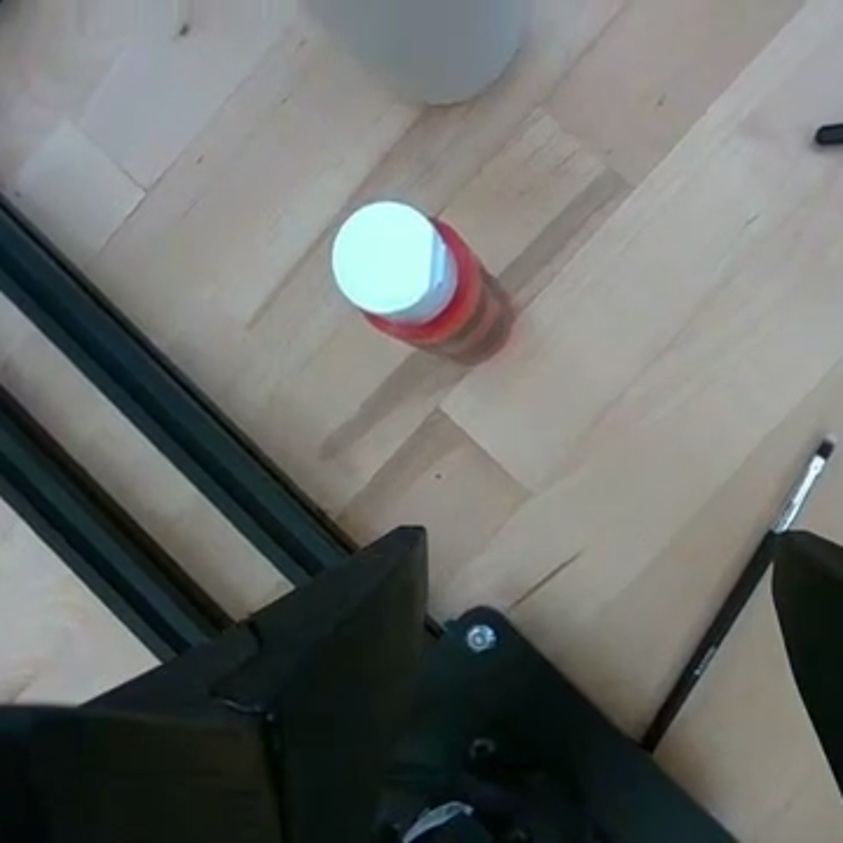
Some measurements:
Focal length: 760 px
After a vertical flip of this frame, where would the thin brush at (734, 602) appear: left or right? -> right
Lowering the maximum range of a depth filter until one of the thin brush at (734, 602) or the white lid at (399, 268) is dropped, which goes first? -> the thin brush
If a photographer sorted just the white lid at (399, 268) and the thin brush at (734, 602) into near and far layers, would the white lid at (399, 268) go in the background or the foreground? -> the foreground
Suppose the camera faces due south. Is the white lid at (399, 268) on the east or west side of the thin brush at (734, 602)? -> east
